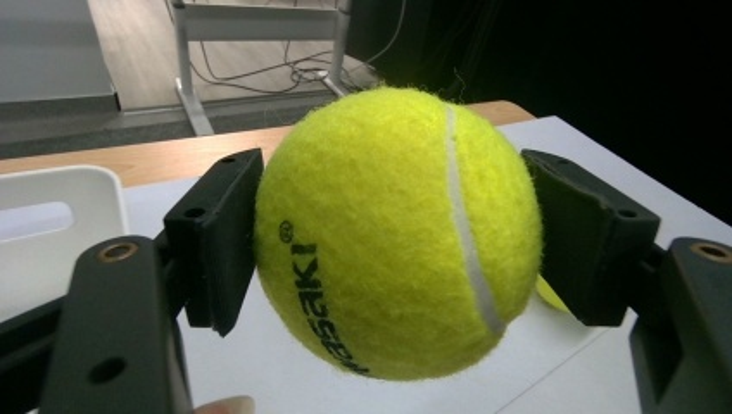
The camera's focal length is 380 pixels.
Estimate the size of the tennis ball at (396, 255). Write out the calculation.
True size ≈ 5.7 cm
Edges: (390, 378), (406, 89)
Apparent size = sqrt((406 - 390)^2 + (378 - 89)^2) = 289 px
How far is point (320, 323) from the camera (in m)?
0.07
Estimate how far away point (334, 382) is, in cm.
24.6
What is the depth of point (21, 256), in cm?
22.2
